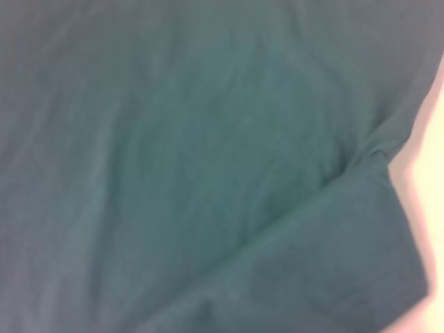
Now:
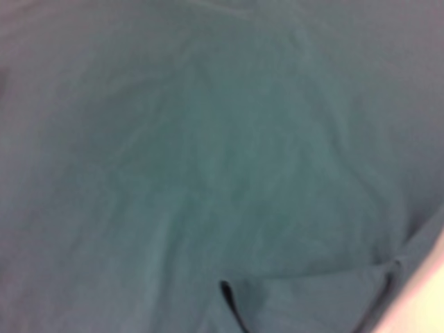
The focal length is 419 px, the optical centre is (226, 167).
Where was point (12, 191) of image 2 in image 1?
out of view
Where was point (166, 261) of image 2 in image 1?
[107, 165]
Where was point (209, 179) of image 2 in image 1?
[152, 77]
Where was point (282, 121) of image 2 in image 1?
[230, 10]
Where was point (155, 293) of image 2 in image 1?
[97, 198]
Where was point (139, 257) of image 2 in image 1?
[77, 163]
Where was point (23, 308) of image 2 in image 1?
out of view
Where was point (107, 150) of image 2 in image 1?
[32, 52]
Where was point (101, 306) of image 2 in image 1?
[38, 217]
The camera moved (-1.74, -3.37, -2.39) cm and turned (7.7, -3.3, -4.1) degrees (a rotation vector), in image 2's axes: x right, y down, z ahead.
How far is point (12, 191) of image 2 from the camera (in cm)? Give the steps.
Same point in image 1: out of view, so can't triangulate
Depth ≈ 31.2 cm
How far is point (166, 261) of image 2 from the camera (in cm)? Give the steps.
Same point in image 1: (107, 165)
Lens distortion: small
With the camera's turn undone = (107, 165) rotated by (-7.7, 3.3, 4.1) degrees = (130, 214)
Parallax in y = 214 - 261 = -47 px
Pixels from centre = 214 - 167 = 47 px
Depth = (focal length × move down - pixels from centre × move ahead) / parallax = (419 × (-3.37) - 47 × (-2.39)) / (-47) = (-1412.03 - (-112.33)) / (-47) = -1299.7 / (-47) = 27.7 cm
